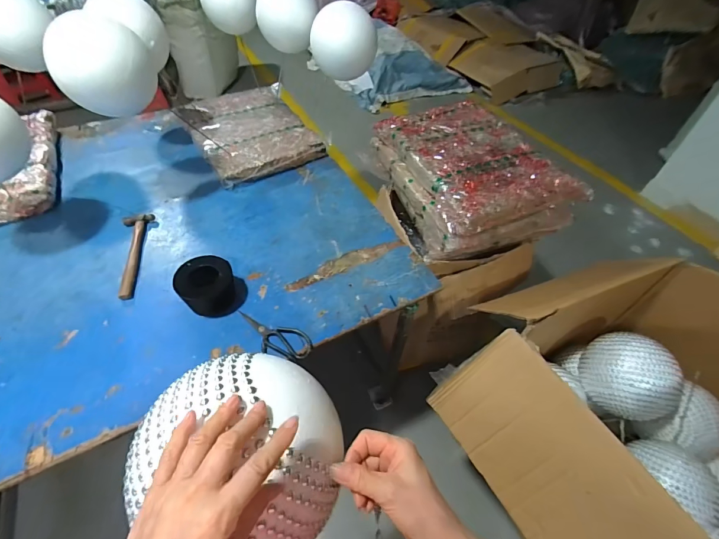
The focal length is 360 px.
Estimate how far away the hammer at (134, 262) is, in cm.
86.8
